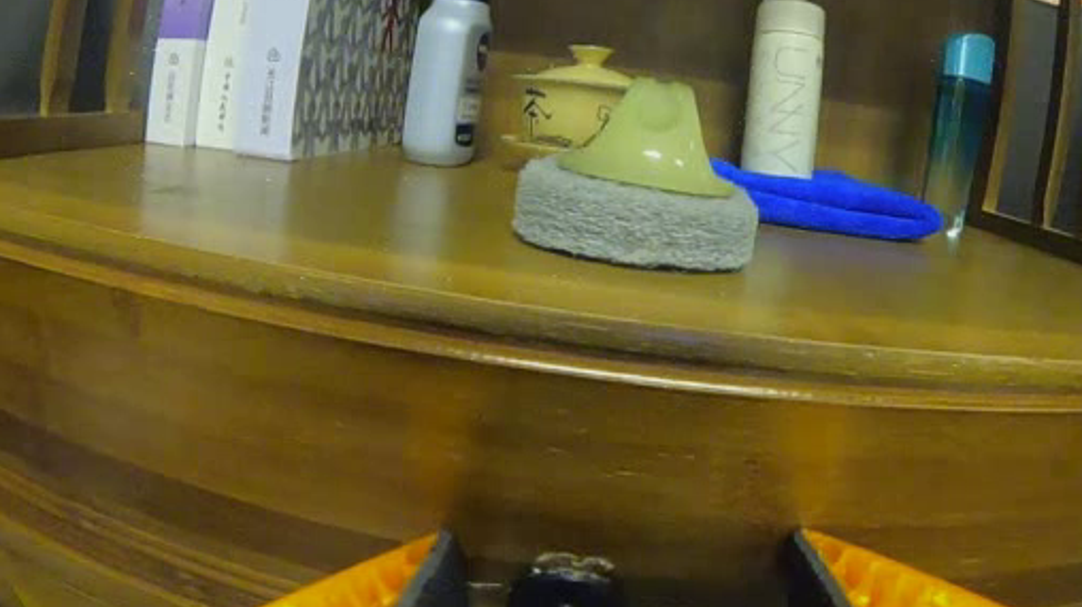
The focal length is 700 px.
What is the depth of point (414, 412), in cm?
13.4
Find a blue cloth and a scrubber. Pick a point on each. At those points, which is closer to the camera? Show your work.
Blue cloth: pixel (829, 203), depth ≈ 33.3 cm
Scrubber: pixel (620, 203), depth ≈ 19.8 cm
Depths: 19.8 < 33.3
Answer: scrubber
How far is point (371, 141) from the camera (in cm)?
41.3
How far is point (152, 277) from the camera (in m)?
0.13
